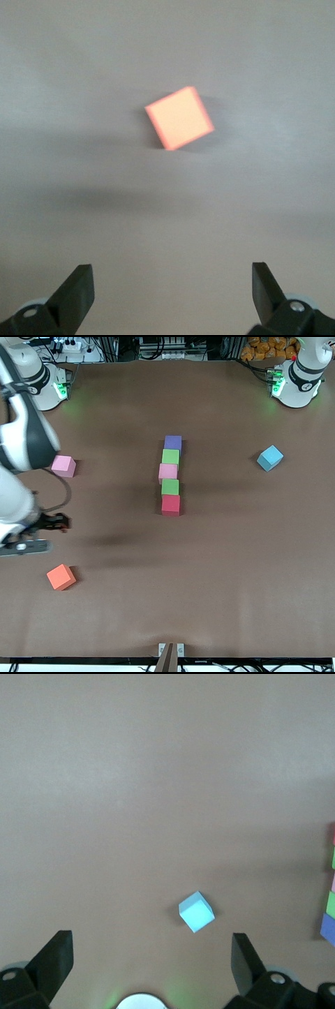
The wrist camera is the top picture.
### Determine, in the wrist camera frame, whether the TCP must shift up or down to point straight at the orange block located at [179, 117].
up

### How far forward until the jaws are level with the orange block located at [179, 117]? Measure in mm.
179

